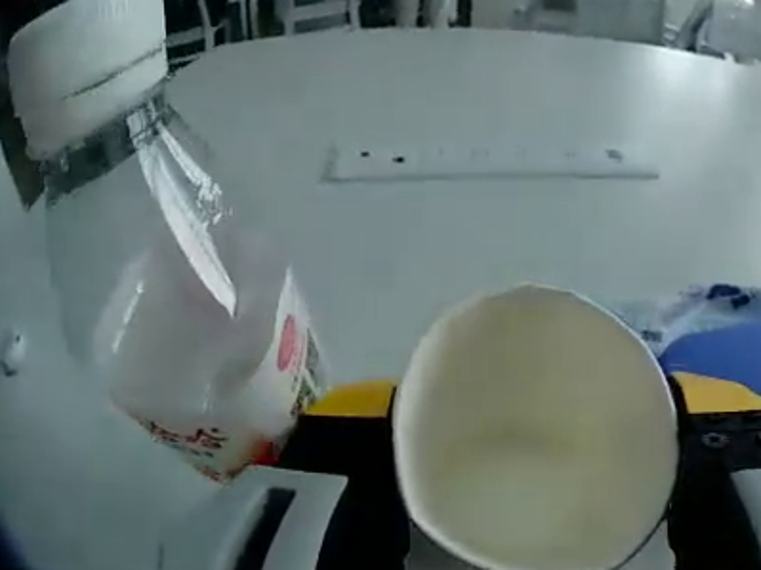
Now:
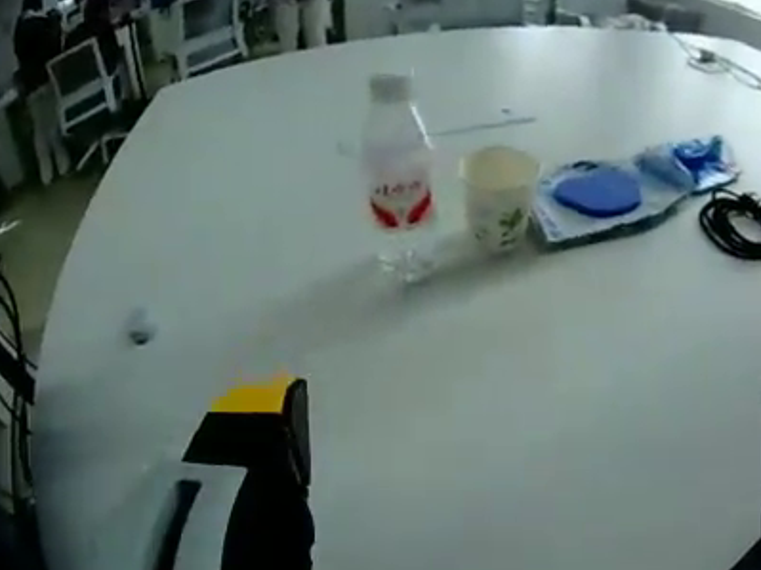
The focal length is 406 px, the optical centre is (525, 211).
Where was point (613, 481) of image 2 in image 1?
out of view
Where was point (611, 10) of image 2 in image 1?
[758, 52]
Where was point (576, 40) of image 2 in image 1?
[720, 76]
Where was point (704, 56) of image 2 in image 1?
out of view
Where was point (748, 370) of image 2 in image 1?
out of view
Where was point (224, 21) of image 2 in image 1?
out of view
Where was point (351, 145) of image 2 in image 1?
[346, 168]
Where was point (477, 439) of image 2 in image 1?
out of view
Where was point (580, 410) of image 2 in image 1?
out of view
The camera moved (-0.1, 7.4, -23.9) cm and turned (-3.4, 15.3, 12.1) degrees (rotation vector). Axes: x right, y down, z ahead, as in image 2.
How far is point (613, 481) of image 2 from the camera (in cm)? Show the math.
Match in image 1: out of view, so can't triangulate
Estimated depth ≈ 21.2 cm
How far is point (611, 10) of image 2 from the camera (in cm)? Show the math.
Match in image 1: (758, 52)
Lens distortion: too large to triangulate
Estimated depth ≈ 211.6 cm
